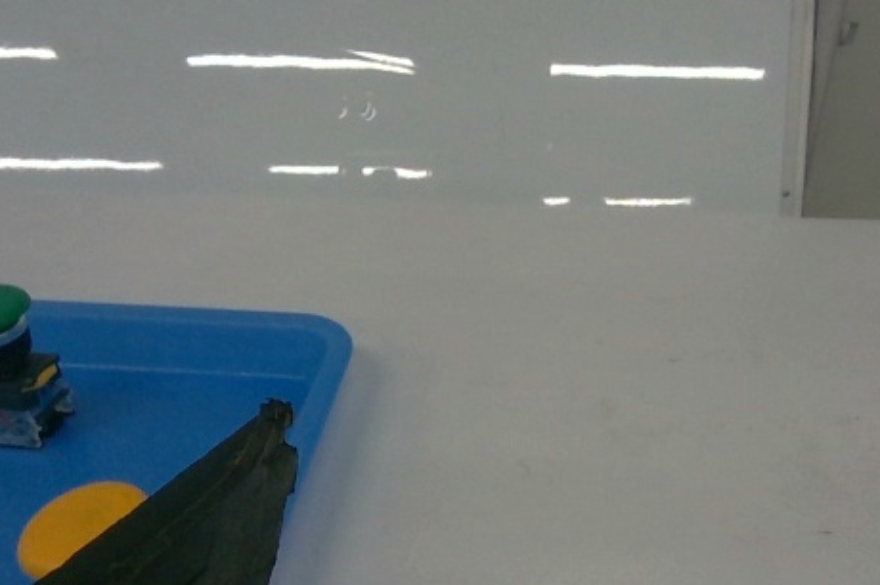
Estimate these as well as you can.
Query: Suppose the camera sits at the origin with axes x right, y down, z forward. Where, in metres, is the yellow button?
Result: (-0.154, 0.081, 0.262)
